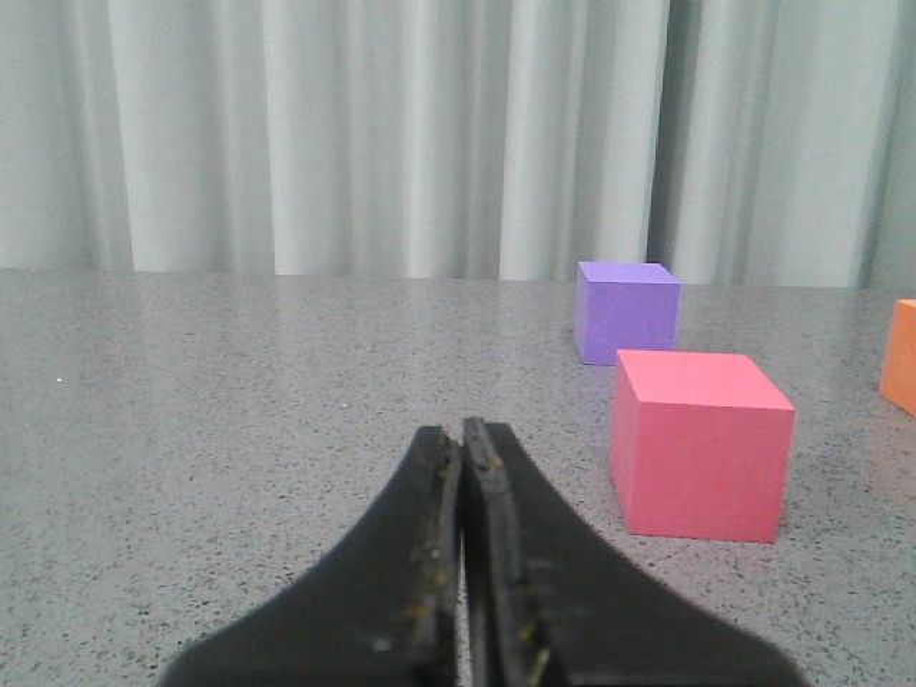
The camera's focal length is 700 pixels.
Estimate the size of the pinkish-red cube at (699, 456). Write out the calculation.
Physical size ~ 8.0 cm
Endpoints: (694, 537), (707, 354)
Size in the image = sqrt((707 - 694)**2 + (537 - 354)**2) = 183 px
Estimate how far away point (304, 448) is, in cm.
36.0
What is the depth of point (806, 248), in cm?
70.9
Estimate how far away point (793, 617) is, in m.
0.249
